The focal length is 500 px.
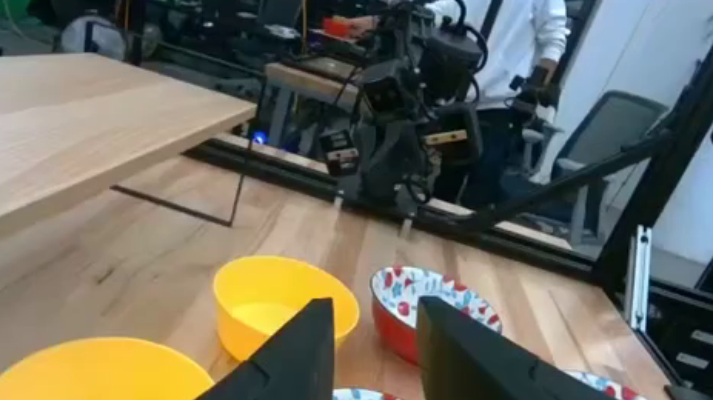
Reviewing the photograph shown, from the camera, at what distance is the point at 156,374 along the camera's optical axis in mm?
290

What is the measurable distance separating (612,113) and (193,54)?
2.889 metres

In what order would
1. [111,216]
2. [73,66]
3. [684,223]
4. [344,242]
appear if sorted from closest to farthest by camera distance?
1. [73,66]
2. [111,216]
3. [344,242]
4. [684,223]

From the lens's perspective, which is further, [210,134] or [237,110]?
[237,110]

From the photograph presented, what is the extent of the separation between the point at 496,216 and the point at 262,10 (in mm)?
3423

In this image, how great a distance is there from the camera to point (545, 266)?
2.466 feet

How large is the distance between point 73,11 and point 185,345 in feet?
15.891

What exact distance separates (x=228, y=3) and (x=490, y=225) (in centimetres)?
350.6

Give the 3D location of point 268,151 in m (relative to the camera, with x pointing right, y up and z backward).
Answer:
(-0.150, 0.081, -0.853)

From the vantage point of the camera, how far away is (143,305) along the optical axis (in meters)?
0.399

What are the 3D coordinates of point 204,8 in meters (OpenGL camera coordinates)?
(-1.129, 1.410, -3.728)

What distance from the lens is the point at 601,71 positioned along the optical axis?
3747 mm

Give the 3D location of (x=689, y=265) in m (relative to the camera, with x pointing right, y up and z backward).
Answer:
(2.205, -0.439, -3.363)

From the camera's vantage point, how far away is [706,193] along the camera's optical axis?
3377mm

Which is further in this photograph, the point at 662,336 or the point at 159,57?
the point at 159,57

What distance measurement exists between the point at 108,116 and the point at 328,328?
0.333 metres

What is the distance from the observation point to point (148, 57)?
3834 mm

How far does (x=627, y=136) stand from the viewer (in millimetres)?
2366

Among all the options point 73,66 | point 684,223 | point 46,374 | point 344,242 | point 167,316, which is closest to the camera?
point 46,374

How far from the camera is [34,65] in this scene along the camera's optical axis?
430 millimetres

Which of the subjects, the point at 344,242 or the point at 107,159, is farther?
the point at 344,242

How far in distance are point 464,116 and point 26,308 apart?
43.4cm

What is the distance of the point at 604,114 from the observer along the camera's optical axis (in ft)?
8.143
